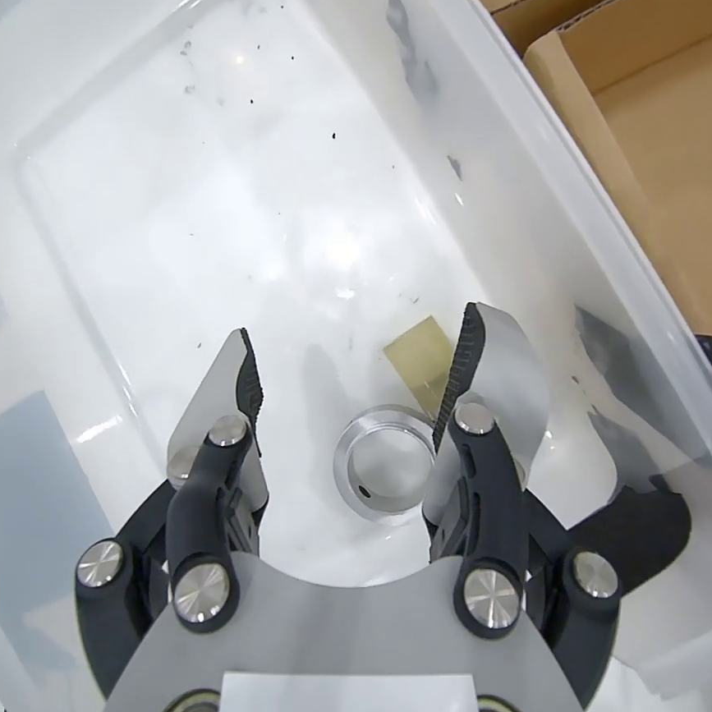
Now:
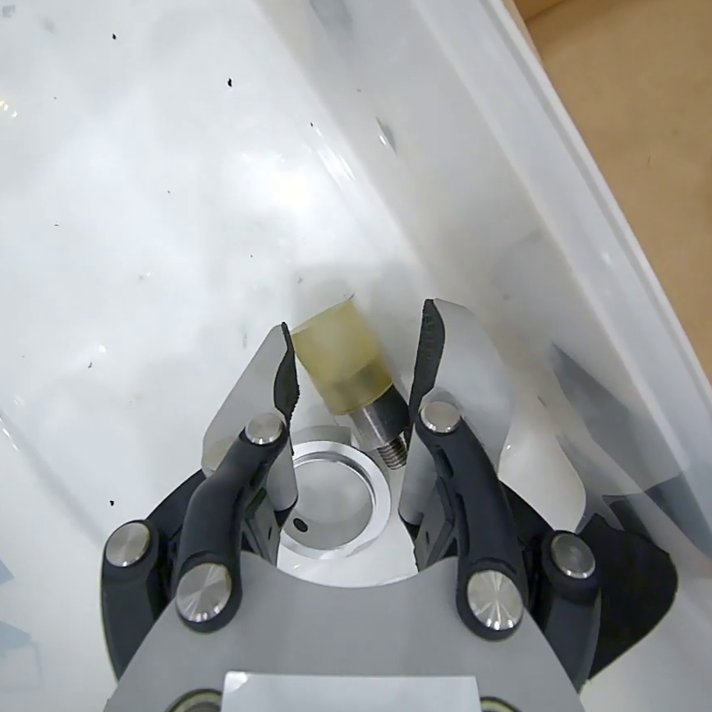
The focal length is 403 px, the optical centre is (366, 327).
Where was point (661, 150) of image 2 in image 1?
[704, 188]
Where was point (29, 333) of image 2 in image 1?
[161, 330]
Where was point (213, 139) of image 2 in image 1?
[322, 180]
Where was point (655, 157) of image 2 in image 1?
[699, 193]
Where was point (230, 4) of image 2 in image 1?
[342, 79]
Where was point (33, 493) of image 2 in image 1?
[142, 469]
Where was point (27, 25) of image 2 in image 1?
[186, 93]
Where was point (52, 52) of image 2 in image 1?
[204, 114]
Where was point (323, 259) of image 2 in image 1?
[404, 276]
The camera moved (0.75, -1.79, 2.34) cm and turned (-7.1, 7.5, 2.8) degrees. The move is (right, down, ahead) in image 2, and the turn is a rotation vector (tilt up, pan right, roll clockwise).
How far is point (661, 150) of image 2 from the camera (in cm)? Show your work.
Same point in image 1: (704, 188)
Lens distortion: too large to triangulate
Depth by eye ≈ 12.9 cm
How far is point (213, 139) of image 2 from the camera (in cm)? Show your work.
Same point in image 1: (322, 180)
Lens distortion: small
Corrected for the turn = (322, 180) rotated by (7.1, -7.5, -2.8) degrees = (254, 120)
Shift in x = 254 - 213 = 41 px
Pixels from centre = 254 - 366 = -112 px
Depth = (focal length · move right - pixels from centre · move ahead) / shift = (403 · 0.75 - (-112) · 2.34) / 41 = (302.25 - (-262.08)) / 41 = 564.33 / 41 = 13.8 cm
